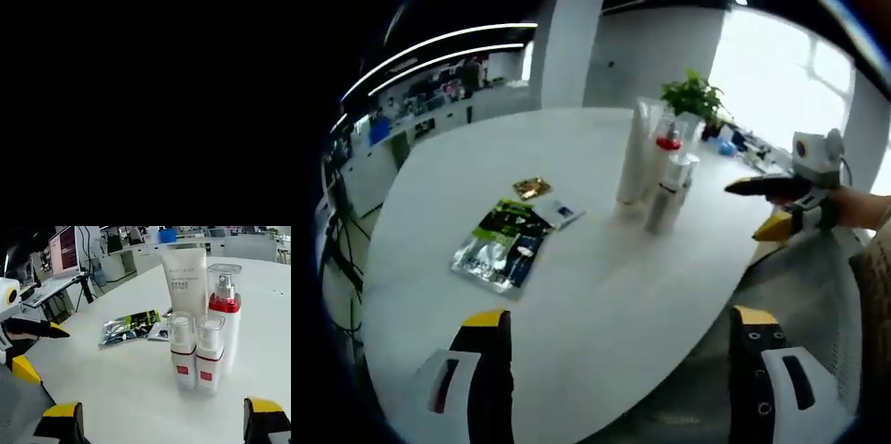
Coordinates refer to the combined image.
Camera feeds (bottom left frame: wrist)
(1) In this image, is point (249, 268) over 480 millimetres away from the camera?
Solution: yes
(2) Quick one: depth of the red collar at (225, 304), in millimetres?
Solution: The red collar at (225, 304) sits about 160 millimetres away.
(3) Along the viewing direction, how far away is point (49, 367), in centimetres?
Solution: Point (49, 367) sits about 36 centimetres away.
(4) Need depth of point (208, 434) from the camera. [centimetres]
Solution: Estimated at 16 centimetres.
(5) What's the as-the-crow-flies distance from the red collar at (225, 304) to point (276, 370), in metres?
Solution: Roughly 0.16 metres.
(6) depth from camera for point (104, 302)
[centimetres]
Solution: Depth: 62 centimetres.
